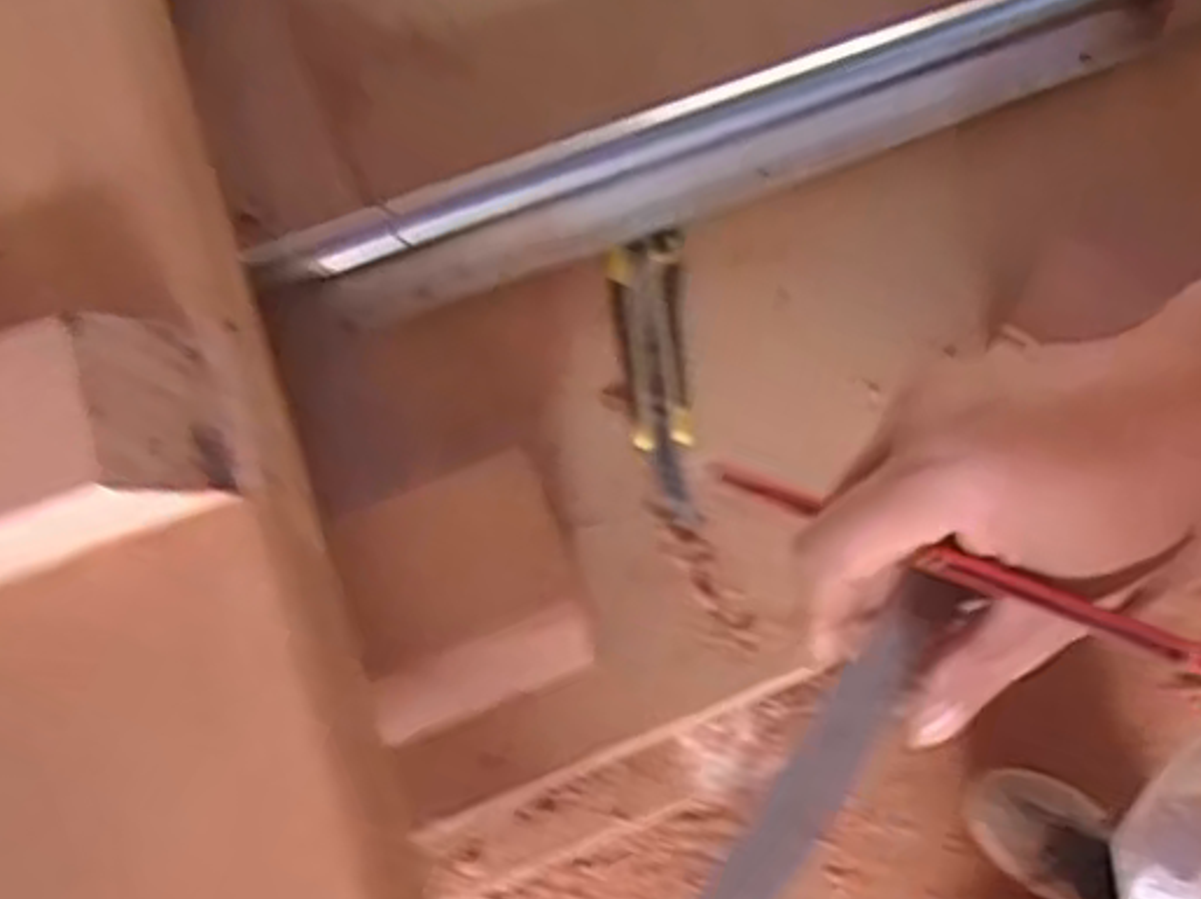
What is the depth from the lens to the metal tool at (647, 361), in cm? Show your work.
Edge pixels: (662, 230), (679, 523)
Actual size across the line of sight ≈ 15.9 cm
Apparent size = √((679 − 662)² + (523 − 230)²) = 293 px
Focal length ≈ 1340 px
Depth = focal length × actual size ÷ apparent size = 1340 × 15.9 ÷ 293 = 72.7 cm
